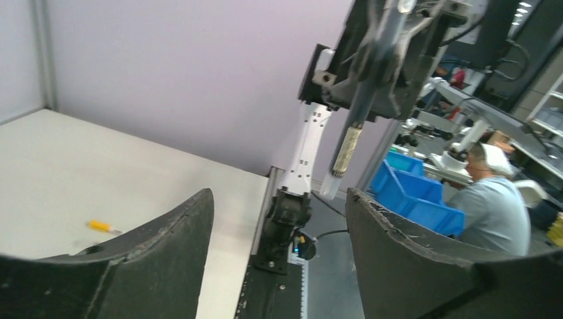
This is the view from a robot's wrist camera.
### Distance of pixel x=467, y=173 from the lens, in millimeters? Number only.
1292

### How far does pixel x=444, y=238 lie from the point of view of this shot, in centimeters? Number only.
8.4

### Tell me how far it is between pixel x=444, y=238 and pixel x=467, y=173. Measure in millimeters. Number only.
1446

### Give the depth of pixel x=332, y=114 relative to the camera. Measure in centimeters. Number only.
83.9

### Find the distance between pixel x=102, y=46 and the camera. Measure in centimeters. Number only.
80.1

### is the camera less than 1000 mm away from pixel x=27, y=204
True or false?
true

